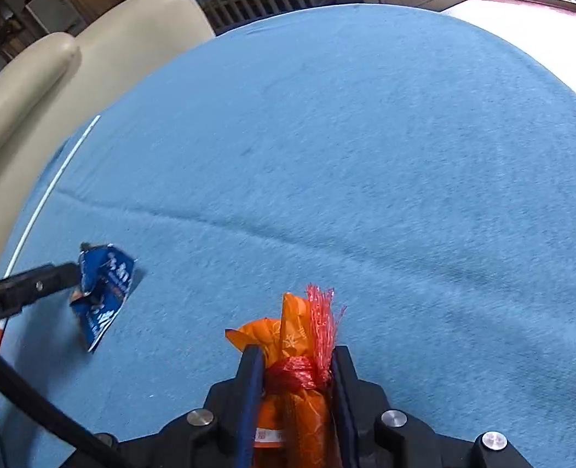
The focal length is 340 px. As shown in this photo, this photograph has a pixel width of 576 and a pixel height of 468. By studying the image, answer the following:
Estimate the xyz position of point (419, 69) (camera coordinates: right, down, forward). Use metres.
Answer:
(0.123, -0.159, 0.276)

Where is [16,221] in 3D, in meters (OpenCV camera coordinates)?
(-0.558, -0.042, 0.528)

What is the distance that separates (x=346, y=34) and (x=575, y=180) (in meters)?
0.324

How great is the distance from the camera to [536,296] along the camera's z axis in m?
0.137

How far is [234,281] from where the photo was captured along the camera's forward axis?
217mm

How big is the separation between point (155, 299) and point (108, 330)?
57mm

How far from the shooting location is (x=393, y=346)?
155 millimetres

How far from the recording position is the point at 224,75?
42.8 cm

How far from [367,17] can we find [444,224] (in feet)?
1.195

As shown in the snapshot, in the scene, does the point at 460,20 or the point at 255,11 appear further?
the point at 255,11

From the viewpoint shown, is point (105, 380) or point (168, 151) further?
point (168, 151)

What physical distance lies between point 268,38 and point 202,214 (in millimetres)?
349

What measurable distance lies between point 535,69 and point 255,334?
12.98 inches

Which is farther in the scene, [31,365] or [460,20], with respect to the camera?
[460,20]

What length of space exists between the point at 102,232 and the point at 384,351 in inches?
12.10

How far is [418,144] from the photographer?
0.223m

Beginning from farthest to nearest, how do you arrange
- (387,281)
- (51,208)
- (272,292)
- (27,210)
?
(27,210), (51,208), (272,292), (387,281)

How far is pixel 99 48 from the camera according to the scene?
604mm

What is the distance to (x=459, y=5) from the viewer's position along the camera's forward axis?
1.615 metres

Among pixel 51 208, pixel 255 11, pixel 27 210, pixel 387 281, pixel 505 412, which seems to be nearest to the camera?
pixel 505 412

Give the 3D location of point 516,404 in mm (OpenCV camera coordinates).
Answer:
(106, 76, 113)

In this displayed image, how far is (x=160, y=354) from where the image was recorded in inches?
8.16

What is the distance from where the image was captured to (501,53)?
25.3cm
